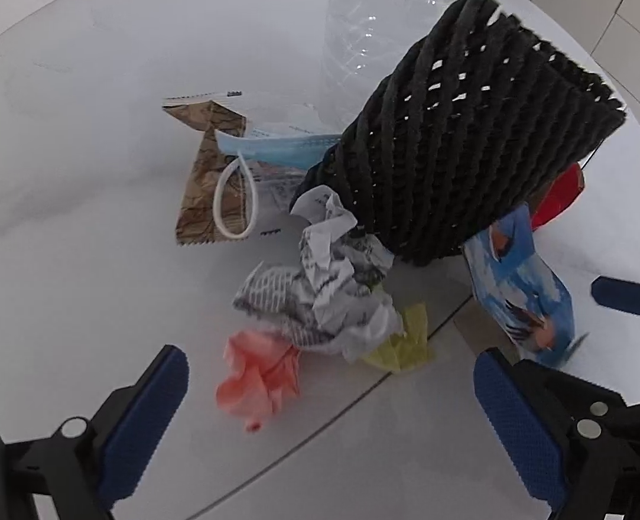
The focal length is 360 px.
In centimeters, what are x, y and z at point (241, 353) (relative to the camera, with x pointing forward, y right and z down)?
(15.2, -3.4, 4.0)

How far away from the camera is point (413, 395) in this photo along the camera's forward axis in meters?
0.17

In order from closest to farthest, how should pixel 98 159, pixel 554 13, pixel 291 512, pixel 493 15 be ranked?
pixel 493 15 → pixel 291 512 → pixel 98 159 → pixel 554 13

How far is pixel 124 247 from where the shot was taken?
0.19 metres

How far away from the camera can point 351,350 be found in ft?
0.45

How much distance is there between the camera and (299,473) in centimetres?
15.0

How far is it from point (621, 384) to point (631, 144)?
27.9 cm

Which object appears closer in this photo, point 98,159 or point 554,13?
point 98,159

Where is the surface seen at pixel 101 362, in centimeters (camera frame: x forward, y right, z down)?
(16.3, -11.6, 5.4)

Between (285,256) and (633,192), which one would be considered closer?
(285,256)

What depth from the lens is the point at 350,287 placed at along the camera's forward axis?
0.436 feet

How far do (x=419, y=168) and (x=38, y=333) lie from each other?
219 millimetres

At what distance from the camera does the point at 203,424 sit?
0.16 m

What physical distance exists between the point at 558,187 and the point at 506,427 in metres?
0.17

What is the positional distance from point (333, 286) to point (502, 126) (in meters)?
0.08

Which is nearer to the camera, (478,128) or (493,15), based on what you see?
(493,15)

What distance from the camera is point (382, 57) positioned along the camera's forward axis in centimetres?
28.2

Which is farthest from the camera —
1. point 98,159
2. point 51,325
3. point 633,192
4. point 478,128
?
point 633,192

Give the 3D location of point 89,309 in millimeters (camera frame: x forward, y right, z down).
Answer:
(175, -130, 28)

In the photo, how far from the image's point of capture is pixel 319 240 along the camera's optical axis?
0.14 metres

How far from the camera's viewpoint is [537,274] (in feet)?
0.53

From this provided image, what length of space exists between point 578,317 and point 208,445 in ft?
0.75
